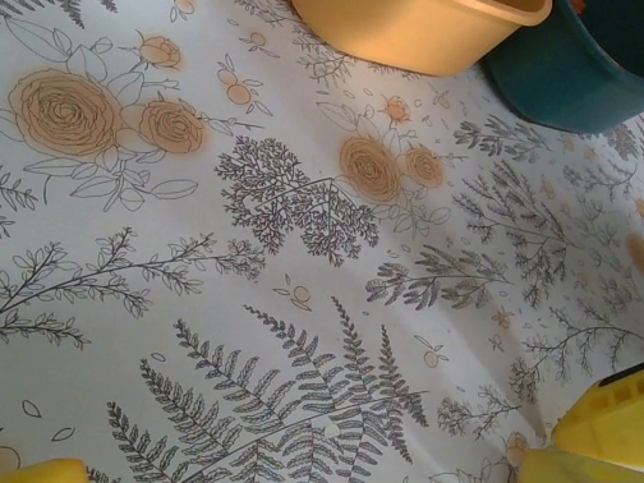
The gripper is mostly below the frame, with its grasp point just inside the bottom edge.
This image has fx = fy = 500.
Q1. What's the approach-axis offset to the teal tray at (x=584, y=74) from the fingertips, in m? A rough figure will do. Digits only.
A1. 0.27

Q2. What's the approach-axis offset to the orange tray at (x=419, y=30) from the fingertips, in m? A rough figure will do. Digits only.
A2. 0.23

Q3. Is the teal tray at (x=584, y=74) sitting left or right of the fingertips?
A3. right

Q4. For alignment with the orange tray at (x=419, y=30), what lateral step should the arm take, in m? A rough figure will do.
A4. right 0.06

